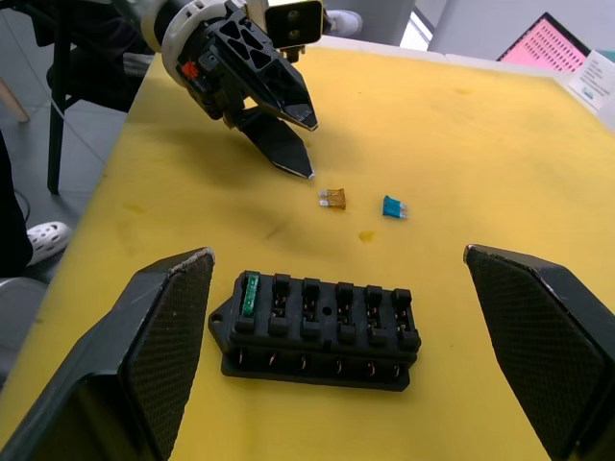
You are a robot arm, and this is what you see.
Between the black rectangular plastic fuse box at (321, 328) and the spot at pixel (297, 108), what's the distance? 13 cm
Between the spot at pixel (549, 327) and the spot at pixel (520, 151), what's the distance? 36 cm
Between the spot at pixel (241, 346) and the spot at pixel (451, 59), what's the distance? 56 cm
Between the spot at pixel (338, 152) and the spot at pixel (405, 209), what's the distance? 8 cm
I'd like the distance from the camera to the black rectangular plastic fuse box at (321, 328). 17 cm
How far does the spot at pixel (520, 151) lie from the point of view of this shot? 38 cm
